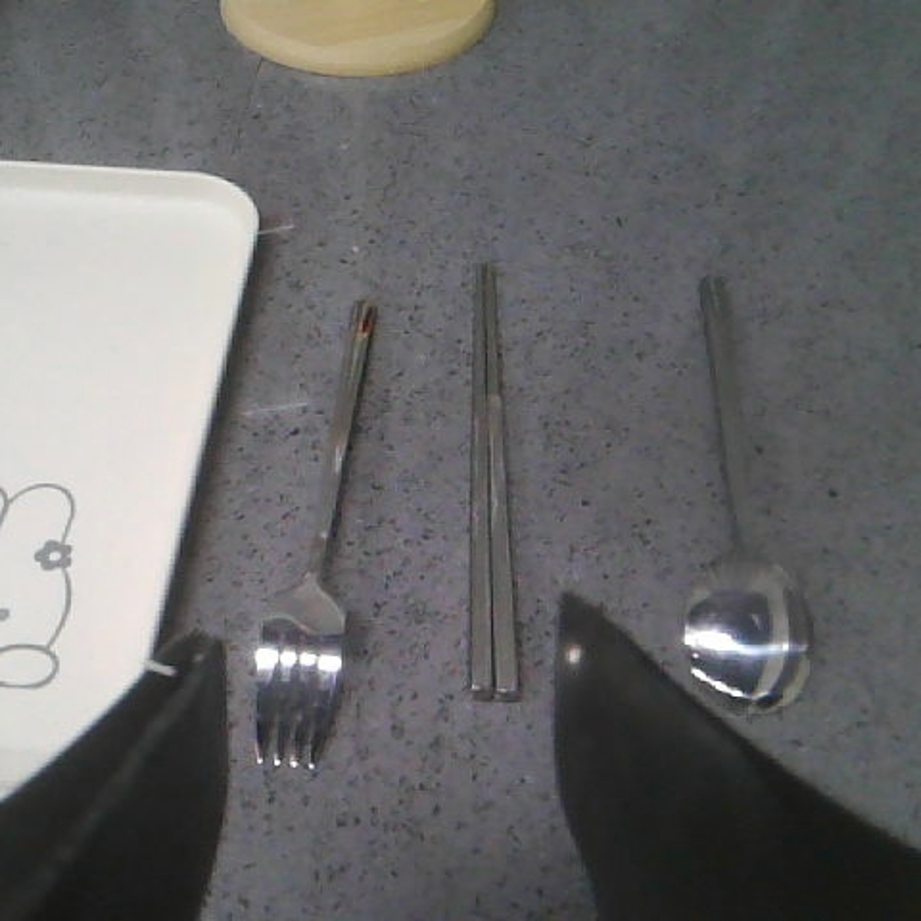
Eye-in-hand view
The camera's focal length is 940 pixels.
### If I flick the fork at 304,618 sideways toward whichever left-or-right border of the image is farthest, does it go left or right?
right

### Quick one, camera's view: which side of the spoon at 749,618 is closer to the gripper, left or right?
left

### Would a sideways shift to the camera's right take the gripper toward or away from the spoon at 749,618?
toward

